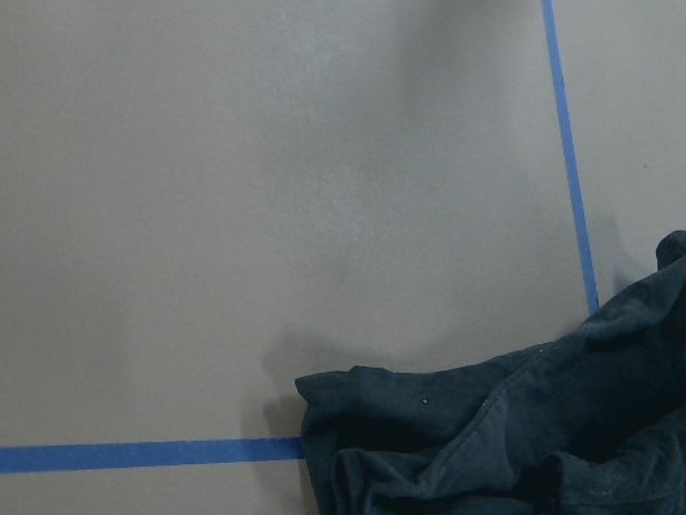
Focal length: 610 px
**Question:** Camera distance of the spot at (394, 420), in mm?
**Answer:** 290 mm

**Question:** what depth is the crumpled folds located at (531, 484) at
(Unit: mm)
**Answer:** 314 mm

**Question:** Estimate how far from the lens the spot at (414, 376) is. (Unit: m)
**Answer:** 0.310 m

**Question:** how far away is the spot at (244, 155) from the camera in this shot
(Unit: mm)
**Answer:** 311 mm

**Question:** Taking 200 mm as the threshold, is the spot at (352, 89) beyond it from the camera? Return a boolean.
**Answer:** true

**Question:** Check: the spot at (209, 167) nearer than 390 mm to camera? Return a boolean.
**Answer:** true

